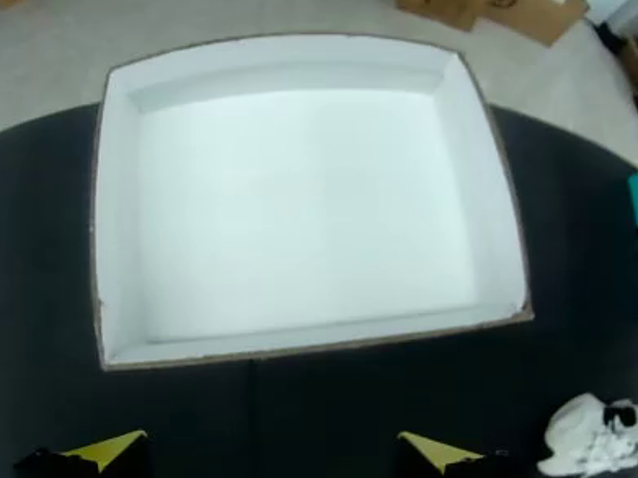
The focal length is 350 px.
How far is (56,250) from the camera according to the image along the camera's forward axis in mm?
325

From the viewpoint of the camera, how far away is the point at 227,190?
1.183 feet

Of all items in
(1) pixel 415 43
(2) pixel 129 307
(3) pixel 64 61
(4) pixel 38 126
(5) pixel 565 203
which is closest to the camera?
(2) pixel 129 307

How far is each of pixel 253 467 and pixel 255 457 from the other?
1.2cm

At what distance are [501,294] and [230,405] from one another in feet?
0.999

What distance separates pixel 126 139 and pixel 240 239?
170 mm

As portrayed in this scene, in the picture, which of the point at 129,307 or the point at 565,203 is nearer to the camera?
the point at 129,307

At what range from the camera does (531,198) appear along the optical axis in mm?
414

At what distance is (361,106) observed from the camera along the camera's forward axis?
0.403 metres

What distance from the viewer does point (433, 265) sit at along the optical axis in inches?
14.60

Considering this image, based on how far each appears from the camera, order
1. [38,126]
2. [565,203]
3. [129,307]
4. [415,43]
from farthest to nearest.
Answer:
[565,203] > [38,126] > [415,43] > [129,307]

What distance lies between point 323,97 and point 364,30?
1.163m

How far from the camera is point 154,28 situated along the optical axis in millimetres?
1117

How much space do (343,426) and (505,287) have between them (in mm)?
223

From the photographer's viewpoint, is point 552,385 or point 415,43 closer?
point 415,43

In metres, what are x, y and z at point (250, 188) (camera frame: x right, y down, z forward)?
(-0.072, -0.056, 0.364)

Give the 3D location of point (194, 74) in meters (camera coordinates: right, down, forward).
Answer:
(-0.127, -0.188, 0.332)

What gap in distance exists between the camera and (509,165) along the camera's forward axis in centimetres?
41.9

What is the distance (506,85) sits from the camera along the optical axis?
1.151 metres

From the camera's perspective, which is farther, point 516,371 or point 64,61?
point 64,61

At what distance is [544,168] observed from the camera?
430 mm

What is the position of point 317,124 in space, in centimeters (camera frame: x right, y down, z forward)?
(0.1, -13.5, 39.0)

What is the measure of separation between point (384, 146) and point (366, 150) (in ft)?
0.079
